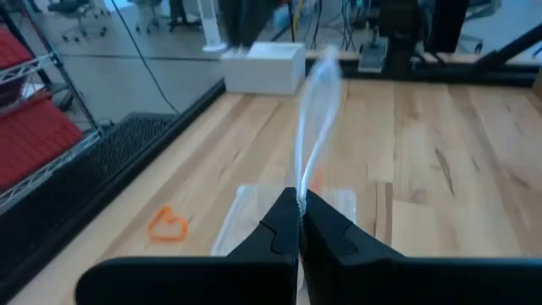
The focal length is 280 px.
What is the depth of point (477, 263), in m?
0.04
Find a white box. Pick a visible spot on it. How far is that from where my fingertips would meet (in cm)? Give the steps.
Where the fingertips would meet: at (298, 203), depth ≈ 11.0 cm
White box: at (264, 71), depth ≈ 56.1 cm
Ahead = object depth - fingertip depth = 56.1 - 11.0 = 45.1 cm
Right of the fingertips ≈ -2.8 cm
Down from the fingertips ≈ -19.0 cm
Straight-line distance = √(ahead² + right² + down²) = √(45.1² + (-2.8)² + (-19.0)²) = 49.0 cm
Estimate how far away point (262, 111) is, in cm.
54.0
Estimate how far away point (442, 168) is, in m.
0.37
